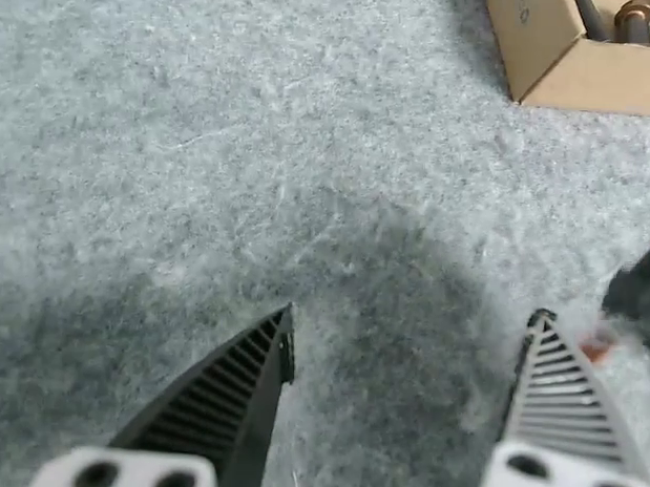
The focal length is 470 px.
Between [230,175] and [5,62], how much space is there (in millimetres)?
107

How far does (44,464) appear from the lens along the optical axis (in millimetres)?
153

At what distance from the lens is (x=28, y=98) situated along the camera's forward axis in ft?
0.652

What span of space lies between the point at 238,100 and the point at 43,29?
0.091m

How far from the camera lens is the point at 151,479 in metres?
0.070

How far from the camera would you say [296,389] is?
0.179 m

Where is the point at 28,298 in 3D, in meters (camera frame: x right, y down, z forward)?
(-0.106, 0.020, 0.170)

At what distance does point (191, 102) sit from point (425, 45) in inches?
5.21

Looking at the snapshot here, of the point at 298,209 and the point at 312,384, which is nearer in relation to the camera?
the point at 312,384

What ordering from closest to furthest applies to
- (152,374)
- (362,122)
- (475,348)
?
(152,374) → (475,348) → (362,122)

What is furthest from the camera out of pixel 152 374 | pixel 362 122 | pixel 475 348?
pixel 362 122

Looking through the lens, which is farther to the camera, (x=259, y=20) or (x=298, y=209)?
(x=259, y=20)

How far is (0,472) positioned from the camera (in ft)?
0.491

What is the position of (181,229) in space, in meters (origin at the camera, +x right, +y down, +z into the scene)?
(-0.058, -0.006, 0.192)

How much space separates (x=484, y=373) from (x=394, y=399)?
42 millimetres

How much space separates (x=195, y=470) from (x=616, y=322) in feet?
0.447

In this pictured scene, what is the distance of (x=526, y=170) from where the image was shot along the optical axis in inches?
9.59

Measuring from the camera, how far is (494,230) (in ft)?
0.740

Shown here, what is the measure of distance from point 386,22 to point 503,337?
0.177m

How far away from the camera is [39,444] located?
155 millimetres

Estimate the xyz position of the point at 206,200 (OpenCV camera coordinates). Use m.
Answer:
(-0.050, -0.018, 0.199)

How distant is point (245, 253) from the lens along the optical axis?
19.4cm

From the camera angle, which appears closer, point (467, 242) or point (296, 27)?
point (467, 242)
